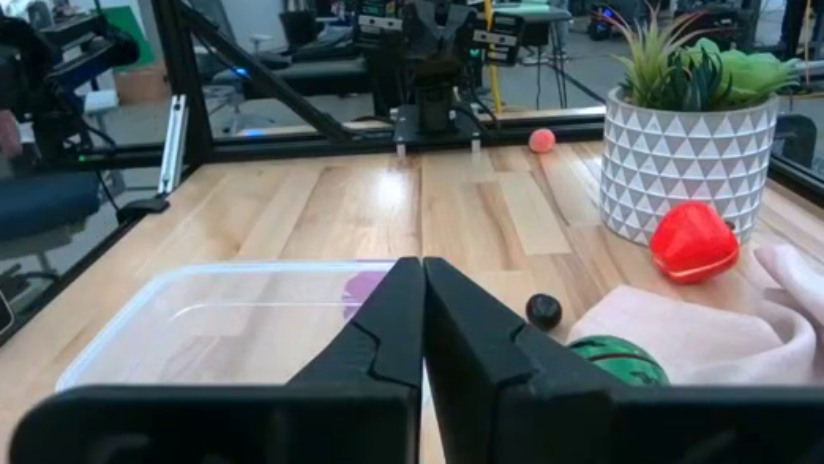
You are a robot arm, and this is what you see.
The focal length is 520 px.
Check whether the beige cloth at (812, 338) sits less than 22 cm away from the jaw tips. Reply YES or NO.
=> NO
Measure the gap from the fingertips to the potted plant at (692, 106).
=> 39 cm
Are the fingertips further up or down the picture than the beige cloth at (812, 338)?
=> up
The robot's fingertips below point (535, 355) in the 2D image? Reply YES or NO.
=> NO
